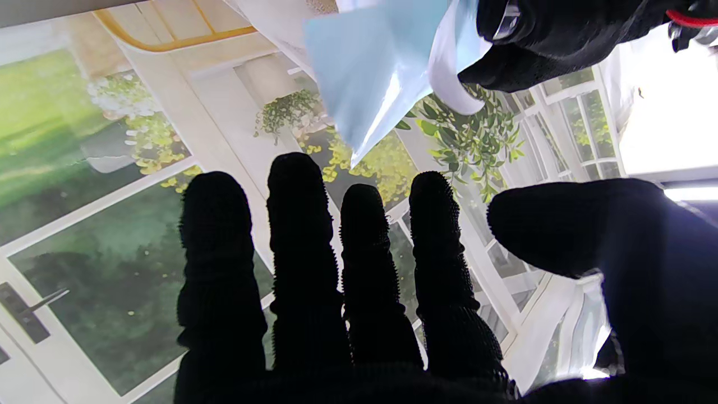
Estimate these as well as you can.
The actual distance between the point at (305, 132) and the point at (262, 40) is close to 0.15 metres.
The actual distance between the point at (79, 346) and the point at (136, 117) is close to 0.27 metres.
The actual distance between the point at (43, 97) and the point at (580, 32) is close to 0.50 metres.
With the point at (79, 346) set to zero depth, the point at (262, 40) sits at 0.13 metres.
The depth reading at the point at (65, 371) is 0.33 metres.
